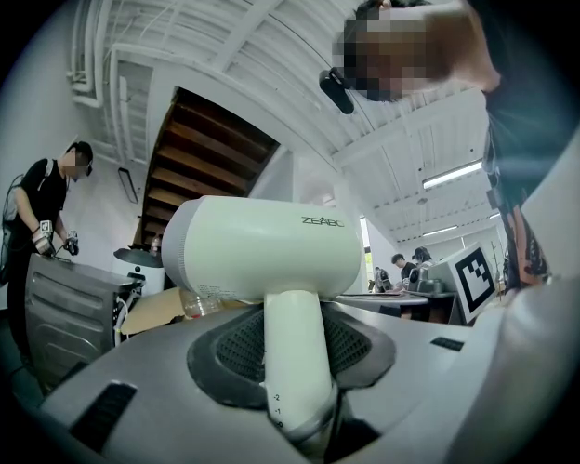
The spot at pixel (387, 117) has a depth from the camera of 1.15 m.
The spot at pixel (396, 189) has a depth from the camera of 2.26 m.
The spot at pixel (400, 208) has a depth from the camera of 2.58 m.
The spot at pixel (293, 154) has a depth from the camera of 1.47 m.
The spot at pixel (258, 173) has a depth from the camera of 1.67 m.
